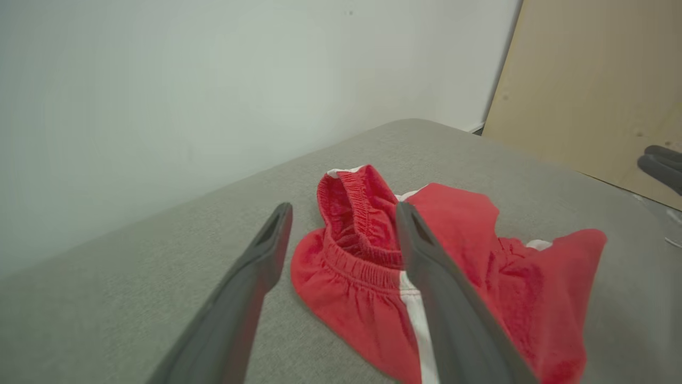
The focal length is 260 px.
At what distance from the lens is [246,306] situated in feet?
0.225

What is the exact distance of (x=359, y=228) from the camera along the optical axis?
23.1 centimetres

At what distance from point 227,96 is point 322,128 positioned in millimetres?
227

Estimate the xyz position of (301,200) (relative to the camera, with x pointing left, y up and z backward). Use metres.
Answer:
(0.052, 0.005, -0.332)

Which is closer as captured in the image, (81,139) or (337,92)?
(81,139)

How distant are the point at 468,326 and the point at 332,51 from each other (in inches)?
23.63

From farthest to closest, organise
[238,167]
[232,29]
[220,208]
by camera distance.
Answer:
[238,167], [232,29], [220,208]

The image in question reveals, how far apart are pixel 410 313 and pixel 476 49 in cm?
106.9

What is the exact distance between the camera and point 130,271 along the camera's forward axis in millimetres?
230

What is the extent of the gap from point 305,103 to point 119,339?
0.500 meters

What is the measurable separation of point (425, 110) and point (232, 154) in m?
0.654

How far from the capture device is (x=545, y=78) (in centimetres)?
90.2

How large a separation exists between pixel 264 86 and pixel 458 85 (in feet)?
2.484

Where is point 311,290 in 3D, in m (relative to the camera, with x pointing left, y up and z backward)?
(0.024, -0.068, -0.201)

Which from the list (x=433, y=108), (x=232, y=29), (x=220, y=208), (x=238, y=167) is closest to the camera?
(x=220, y=208)

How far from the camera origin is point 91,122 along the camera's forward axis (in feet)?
1.117

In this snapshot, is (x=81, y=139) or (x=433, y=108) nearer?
(x=81, y=139)

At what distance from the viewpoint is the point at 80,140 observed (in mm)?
341

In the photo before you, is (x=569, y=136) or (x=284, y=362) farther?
(x=569, y=136)

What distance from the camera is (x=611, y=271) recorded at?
0.268 metres

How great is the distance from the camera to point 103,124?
35.0 cm

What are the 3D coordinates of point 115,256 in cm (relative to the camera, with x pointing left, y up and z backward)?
(22.5, -5.2, -24.6)

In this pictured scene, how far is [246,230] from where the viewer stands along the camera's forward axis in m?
0.281
